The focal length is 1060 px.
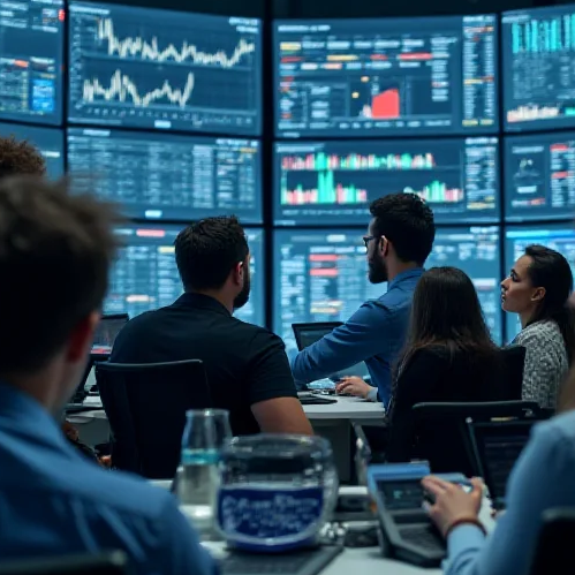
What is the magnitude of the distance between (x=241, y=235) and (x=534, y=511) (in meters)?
1.94

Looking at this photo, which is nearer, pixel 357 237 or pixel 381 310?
pixel 381 310

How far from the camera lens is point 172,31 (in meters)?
5.22

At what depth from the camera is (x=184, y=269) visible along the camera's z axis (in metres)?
3.00

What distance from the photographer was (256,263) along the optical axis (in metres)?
5.28

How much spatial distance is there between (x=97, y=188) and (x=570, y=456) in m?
0.60

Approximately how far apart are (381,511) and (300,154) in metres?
3.81

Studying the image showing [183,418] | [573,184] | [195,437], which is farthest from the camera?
[573,184]

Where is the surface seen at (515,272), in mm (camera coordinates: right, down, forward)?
(814, -54, 3753)

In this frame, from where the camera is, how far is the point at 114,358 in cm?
306

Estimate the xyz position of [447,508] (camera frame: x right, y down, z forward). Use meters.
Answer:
(0.23, 0.31, 1.48)

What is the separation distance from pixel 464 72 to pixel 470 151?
15.4 inches

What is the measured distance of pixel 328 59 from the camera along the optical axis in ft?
17.3

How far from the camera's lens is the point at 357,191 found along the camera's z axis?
5237mm

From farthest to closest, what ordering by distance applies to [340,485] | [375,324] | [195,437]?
1. [375,324]
2. [340,485]
3. [195,437]

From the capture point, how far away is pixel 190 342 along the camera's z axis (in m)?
2.89

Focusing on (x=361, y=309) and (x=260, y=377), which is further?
(x=361, y=309)

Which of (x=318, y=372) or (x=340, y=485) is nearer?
(x=340, y=485)

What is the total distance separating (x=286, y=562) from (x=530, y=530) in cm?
42

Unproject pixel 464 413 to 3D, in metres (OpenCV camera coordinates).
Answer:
(0.42, 0.29, 2.46)

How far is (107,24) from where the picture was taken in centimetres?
510

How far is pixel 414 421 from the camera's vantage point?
2814mm

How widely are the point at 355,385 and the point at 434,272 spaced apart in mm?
1050
